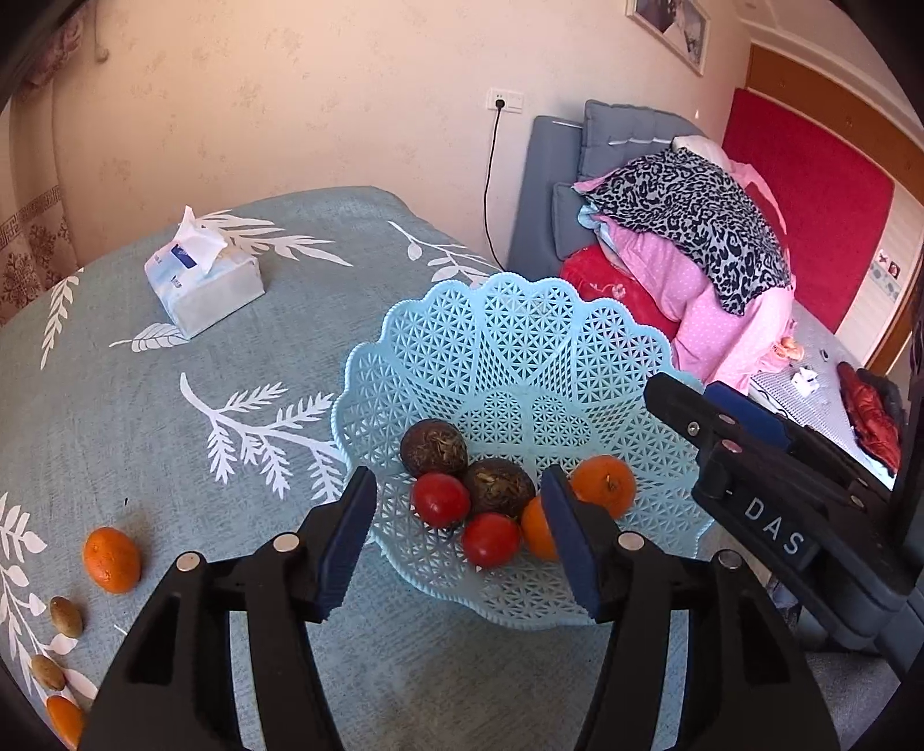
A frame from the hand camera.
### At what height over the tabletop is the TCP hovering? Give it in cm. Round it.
7

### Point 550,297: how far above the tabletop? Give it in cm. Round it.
5

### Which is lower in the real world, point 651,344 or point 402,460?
point 402,460

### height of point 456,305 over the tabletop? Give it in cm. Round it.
5

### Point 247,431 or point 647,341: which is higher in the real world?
point 647,341

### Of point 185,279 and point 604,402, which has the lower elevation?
point 604,402

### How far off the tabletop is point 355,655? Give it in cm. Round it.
0

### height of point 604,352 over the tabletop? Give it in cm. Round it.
4

